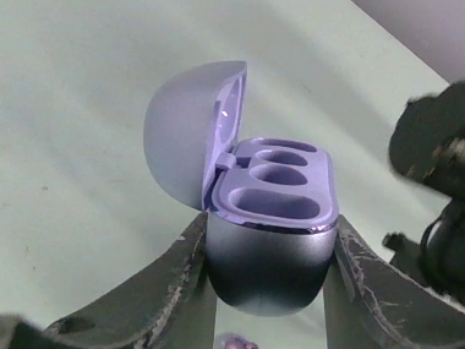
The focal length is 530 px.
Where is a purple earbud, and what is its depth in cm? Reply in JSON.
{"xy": [242, 348], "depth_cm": 42.3}
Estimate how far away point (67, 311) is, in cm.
38.8
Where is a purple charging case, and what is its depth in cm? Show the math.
Position in the image: (256, 181)
Endpoints: (189, 70), (313, 299)
Size in the image = sqrt((313 - 189)**2 + (299 - 70)**2) = 260 px
Real size ~ 6.7 cm
Depth = focal length * real size / size in the image = 530 * 6.7 / 260 = 13.7 cm
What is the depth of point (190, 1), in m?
0.669
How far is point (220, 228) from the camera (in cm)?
11.5
